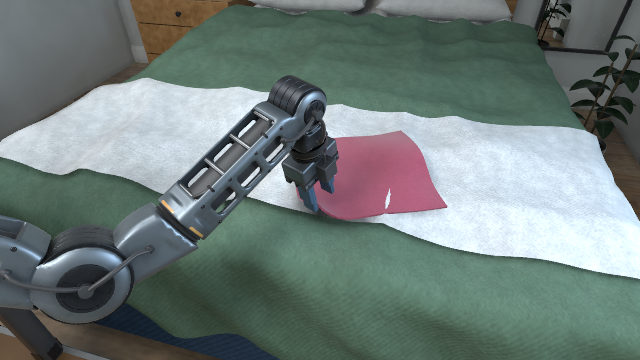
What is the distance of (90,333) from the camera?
1259 millimetres

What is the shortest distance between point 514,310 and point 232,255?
0.499 meters

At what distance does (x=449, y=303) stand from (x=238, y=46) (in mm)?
1299

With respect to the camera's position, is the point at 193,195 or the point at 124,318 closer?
the point at 193,195

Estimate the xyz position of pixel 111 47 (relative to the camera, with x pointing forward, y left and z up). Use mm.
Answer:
(2832, 1551, 986)

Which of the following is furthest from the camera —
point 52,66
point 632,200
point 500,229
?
point 52,66

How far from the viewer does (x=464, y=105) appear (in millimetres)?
1144

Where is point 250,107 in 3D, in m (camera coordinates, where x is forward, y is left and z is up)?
(1.091, 0.199, 0.208)

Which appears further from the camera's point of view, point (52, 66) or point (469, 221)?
point (52, 66)

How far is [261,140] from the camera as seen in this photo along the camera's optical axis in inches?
20.36

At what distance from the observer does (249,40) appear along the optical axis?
158.9cm

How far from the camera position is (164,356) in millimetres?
1196

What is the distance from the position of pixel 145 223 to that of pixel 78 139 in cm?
71.0

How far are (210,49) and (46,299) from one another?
1.297 meters

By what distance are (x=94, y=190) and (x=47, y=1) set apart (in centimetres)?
217.2

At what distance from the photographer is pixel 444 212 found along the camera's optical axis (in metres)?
0.762

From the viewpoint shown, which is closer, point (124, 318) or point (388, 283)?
point (388, 283)

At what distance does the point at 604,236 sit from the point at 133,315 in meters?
1.198

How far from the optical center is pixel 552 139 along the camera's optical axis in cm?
94.9

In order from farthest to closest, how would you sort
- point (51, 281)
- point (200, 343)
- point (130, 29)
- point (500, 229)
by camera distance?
point (130, 29) > point (200, 343) > point (500, 229) > point (51, 281)

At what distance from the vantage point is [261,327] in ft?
2.602

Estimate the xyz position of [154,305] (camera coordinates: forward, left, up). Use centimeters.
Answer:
(86.8, 37.7, -28.6)

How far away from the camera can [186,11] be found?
2.225 metres
